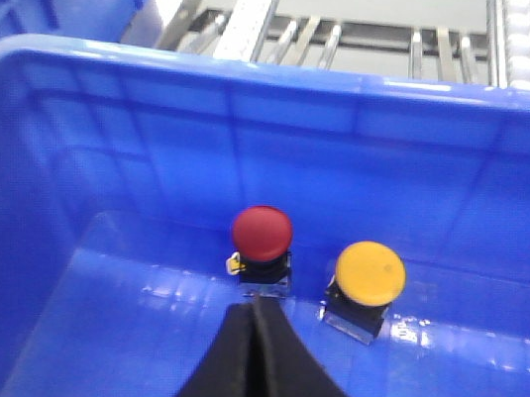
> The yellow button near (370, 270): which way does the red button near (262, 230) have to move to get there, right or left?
right
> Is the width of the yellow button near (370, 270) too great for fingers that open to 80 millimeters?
no
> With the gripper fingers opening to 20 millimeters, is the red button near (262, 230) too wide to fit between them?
yes
